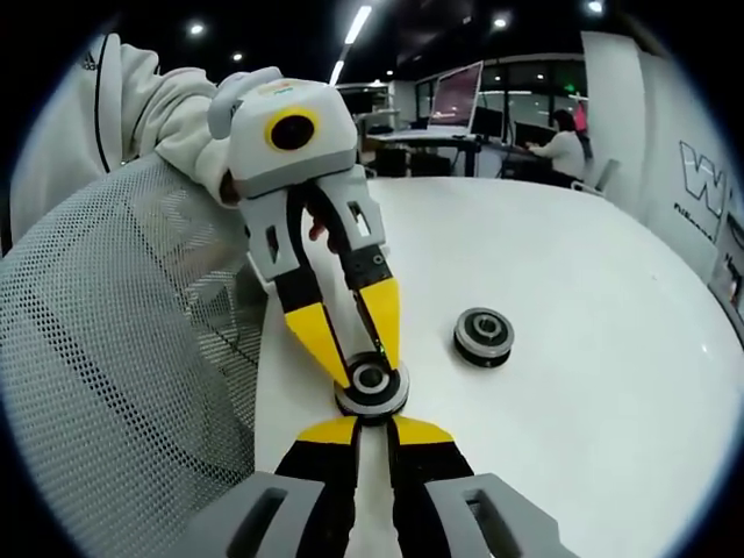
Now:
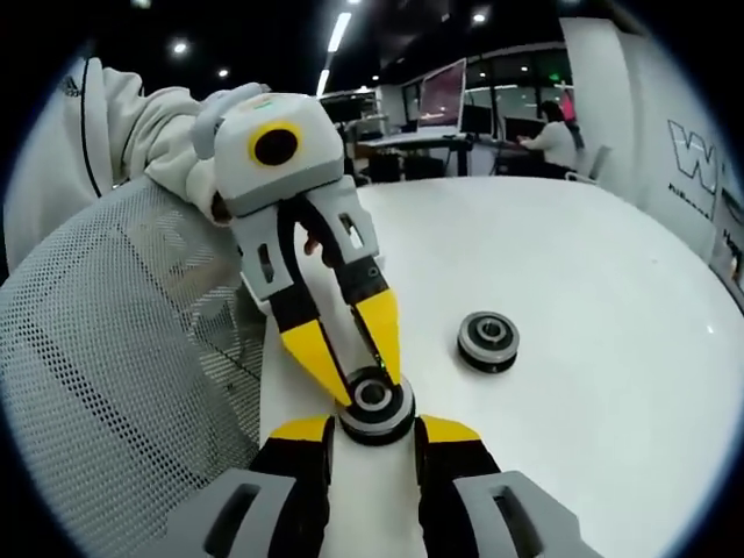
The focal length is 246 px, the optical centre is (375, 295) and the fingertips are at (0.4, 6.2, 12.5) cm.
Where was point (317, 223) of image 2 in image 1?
[326, 210]
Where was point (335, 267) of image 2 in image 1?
[340, 253]
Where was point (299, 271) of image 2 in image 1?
[305, 255]
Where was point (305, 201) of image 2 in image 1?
[315, 187]
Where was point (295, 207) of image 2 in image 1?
[305, 193]
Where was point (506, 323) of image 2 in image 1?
[502, 321]
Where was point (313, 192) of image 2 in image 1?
[324, 179]
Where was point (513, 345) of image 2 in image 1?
[507, 342]
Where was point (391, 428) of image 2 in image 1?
[386, 411]
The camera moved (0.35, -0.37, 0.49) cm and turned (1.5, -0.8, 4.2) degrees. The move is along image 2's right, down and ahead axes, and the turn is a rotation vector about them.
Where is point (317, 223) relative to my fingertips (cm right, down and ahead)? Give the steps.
Match in image 1: (326, 210)
Lens distortion: small
Without the rotation = (326, 210) rotated by (-1.5, 0.8, -4.2) degrees = (324, 221)
Shift in x = 324 - 317 = 7 px, too small to triangulate
Estimated depth ≈ 14.3 cm
Right of the camera ≈ -3.5 cm
Down from the camera ≈ -4.4 cm
From the fingertips = (right, down, depth) - fingertips = (-3.5, -4.4, 14.3) - (0.4, 6.2, 12.5) = (-3.9, -10.6, 1.8) cm
Between the fingers? no
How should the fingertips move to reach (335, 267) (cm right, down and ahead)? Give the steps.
Match in image 1: (340, 253)
Lens distortion: small
Without the rotation = (340, 253) rotated by (-1.5, 0.8, -4.2) degrees = (341, 262)
Shift in x = 341 - 335 = 6 px, too small to triangulate
Estimated depth ≈ 13.8 cm
Right of the camera = (x - centre x) · depth / focal length = (335 - 375) · 13.8 / 246 = -2.2 cm
Down from the camera = (y - centre y) · depth / focal length = (267 - 295) · 13.8 / 246 = -1.6 cm
From the fingertips = (right, down, depth) - fingertips = (-2.2, -1.6, 13.8) - (0.4, 6.2, 12.5) = (-2.6, -7.8, 1.3) cm
Between the fingers? no
